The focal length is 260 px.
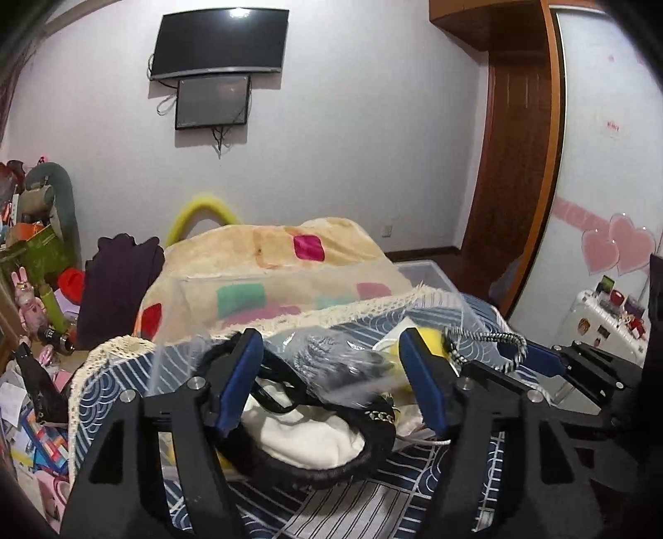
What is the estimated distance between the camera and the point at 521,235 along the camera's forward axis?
152.8cm

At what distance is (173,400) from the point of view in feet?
0.209

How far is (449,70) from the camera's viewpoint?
4.571ft

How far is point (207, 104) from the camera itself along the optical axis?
0.990 metres

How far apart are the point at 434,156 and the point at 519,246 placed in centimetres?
95.8

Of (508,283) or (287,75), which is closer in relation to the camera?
(287,75)

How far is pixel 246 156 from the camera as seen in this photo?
127.9 centimetres

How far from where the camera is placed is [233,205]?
4.563 ft

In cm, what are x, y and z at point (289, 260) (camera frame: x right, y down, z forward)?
(-11.6, -2.2, 69.0)

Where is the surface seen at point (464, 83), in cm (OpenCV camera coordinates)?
(110.3, -153.8, 148.4)

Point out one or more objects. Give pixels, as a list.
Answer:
- black chain-trimmed bag [332,460]

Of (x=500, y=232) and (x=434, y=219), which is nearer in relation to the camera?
(x=500, y=232)

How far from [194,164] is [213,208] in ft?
0.926

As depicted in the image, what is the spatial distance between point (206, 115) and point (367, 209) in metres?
1.211

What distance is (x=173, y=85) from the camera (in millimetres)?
896

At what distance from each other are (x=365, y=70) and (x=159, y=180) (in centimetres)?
140.1

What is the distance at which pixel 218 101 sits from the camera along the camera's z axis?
100.6cm

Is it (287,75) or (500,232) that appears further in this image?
(500,232)
